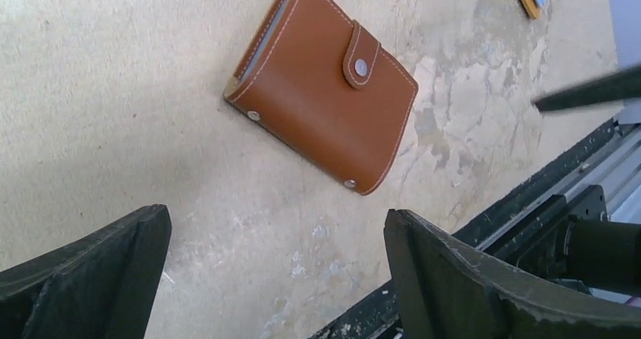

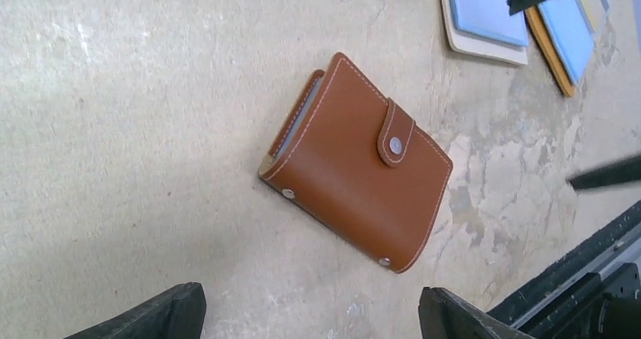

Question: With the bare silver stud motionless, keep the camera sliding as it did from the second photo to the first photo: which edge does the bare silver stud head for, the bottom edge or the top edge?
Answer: the top edge

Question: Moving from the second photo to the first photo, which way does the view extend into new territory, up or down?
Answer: down

